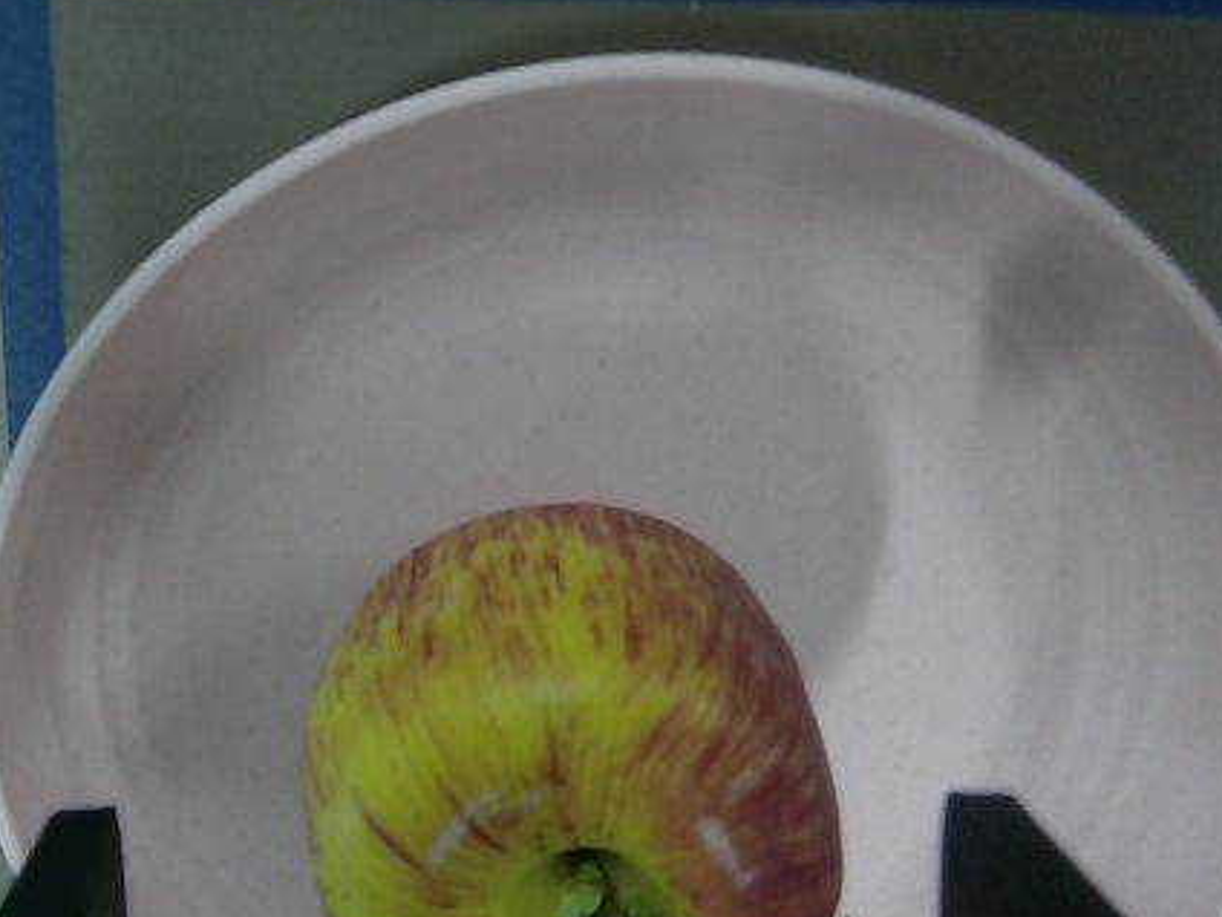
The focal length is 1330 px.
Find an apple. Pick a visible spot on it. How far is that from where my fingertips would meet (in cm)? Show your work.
Where the fingertips would meet: at (520, 835), depth ≈ 16.0 cm
Apple: at (572, 805), depth ≈ 15.1 cm
Ahead = object depth − fingertip depth = 15.1 − 16.0 = -0.9 cm
Right of the fingertips ≈ 0.5 cm
Down from the fingertips ≈ -0.7 cm
Straight-line distance = √(ahead² + right² + down²) = √((-0.9)² + 0.5² + (-0.7)²) = 1.2 cm
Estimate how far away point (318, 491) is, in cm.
21.2
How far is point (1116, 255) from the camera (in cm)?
17.6
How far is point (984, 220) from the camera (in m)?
0.18
